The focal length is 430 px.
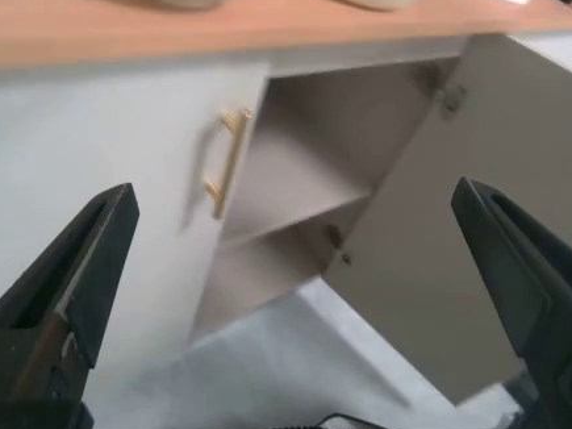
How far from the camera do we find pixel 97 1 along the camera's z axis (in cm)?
27.5

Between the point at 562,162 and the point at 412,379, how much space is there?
2.315ft

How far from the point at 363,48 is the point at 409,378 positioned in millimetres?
917

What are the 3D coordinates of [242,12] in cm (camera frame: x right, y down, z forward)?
(-3.4, -15.6, 33.2)

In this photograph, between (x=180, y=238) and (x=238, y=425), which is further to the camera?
(x=238, y=425)

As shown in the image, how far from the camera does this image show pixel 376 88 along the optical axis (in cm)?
79.3

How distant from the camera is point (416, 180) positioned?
78.4 centimetres

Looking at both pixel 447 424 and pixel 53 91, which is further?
pixel 447 424

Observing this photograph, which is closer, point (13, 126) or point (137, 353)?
point (13, 126)

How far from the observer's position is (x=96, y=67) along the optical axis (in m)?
0.27

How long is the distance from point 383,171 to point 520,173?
0.25 m

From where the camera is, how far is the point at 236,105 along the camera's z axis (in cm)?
38.5

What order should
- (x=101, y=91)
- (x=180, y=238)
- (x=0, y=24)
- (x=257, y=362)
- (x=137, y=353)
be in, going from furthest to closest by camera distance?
(x=257, y=362) > (x=137, y=353) > (x=180, y=238) > (x=101, y=91) > (x=0, y=24)

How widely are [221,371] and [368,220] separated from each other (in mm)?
460

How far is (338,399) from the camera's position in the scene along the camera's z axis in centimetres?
100.5

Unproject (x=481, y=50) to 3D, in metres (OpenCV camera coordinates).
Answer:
(0.282, -0.237, 0.634)

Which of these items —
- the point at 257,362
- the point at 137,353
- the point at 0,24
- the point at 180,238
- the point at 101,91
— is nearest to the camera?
the point at 0,24

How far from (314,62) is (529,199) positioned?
1.408 feet

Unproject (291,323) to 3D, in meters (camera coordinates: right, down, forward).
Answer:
(0.011, 0.273, 1.083)

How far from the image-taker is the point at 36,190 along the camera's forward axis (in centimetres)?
31.6

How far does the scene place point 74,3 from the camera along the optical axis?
0.26 m

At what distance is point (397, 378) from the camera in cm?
109.7

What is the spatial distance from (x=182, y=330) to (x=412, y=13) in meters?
0.60
